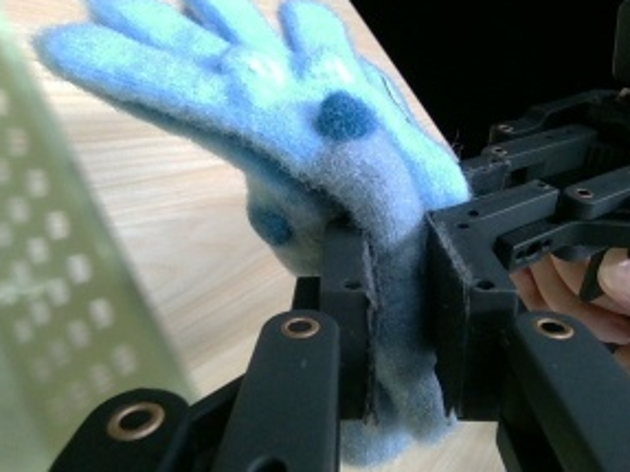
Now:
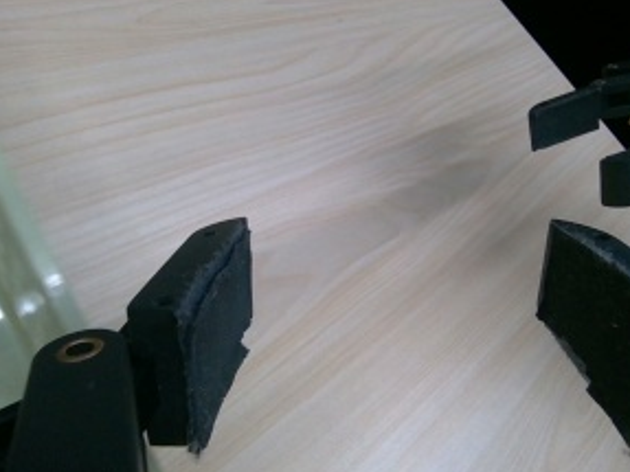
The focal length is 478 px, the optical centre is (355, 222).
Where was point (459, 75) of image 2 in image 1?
hidden
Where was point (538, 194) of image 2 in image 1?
hidden
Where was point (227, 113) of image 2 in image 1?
hidden
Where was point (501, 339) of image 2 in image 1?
hidden
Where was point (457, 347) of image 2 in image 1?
hidden
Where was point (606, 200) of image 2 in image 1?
moved
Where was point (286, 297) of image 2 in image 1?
[212, 261]
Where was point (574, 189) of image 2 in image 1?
hidden
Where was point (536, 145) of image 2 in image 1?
moved
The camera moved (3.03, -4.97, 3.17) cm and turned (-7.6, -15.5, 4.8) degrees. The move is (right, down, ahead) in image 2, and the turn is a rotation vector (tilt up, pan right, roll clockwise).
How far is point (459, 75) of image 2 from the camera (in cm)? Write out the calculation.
Match in image 1: hidden, so can't triangulate
Depth by eye ≈ 41.8 cm
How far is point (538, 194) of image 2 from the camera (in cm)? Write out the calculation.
Match in image 1: hidden, so can't triangulate
Depth by eye ≈ 39.0 cm
